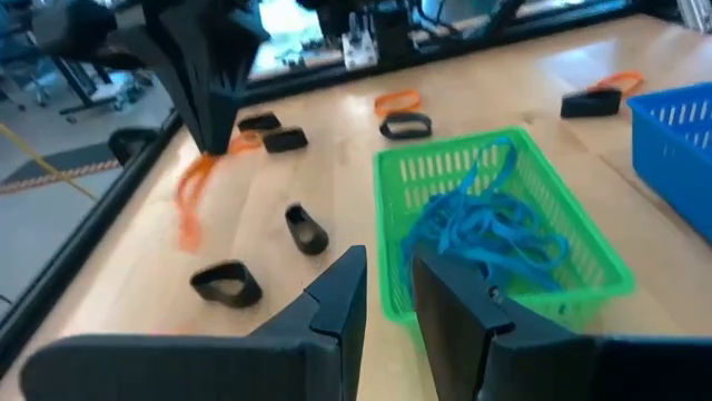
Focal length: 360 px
The green basket at (418, 170) is fixed in place; which horizontal direction should the blue basket at (671, 111) be shifted to reach it?

left

With a forward move of 40 centimetres, do the fingertips end up short of where they'd be level with the blue basket at (671, 111)?

no

Along the gripper's pointing axis, does a displacement of 24 centimetres bring the fingertips beyond the plane level with the green basket at (418, 170)?

yes

